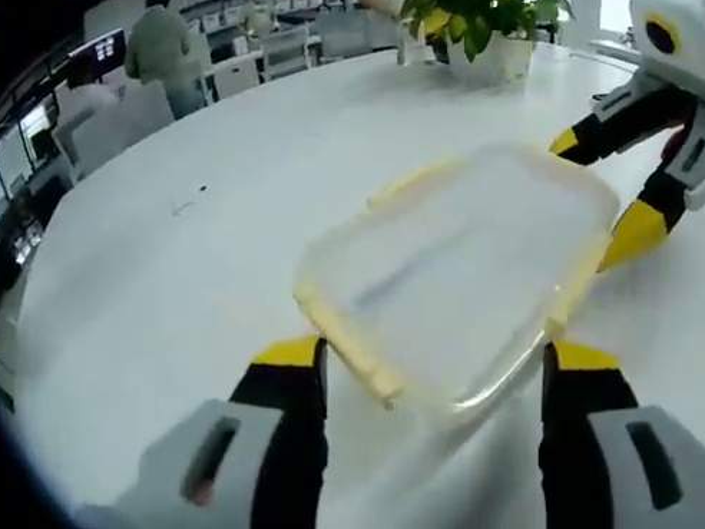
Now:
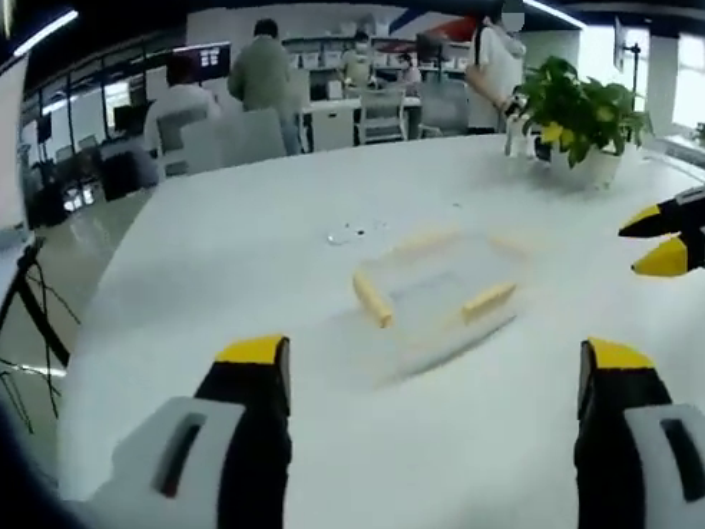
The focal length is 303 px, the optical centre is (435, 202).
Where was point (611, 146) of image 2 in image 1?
[519, 32]
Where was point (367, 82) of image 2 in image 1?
[270, 29]
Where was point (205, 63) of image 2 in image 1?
[101, 57]
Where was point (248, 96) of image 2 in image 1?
[144, 74]
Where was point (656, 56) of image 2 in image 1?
out of view
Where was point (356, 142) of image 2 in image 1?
hidden
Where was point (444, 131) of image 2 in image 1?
[346, 58]
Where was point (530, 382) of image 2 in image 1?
hidden
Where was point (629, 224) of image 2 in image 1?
moved
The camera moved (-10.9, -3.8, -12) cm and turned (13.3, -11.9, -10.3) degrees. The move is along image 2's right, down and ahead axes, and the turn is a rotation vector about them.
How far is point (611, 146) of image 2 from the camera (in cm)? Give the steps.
Same point in image 1: (519, 32)
Lens distortion: too large to triangulate
Depth by eye ≈ 67.9 cm
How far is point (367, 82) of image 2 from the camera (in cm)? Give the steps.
Same point in image 1: (270, 29)
Lens distortion: too large to triangulate
Depth by eye ≈ 417.3 cm
